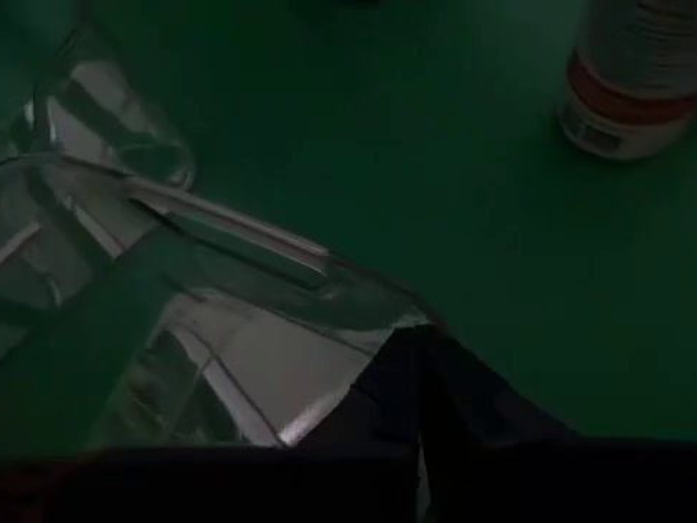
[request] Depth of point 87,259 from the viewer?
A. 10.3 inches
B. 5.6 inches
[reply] A.
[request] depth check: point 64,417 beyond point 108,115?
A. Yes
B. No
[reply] B.
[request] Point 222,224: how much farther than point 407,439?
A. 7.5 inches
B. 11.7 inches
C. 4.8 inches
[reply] A.
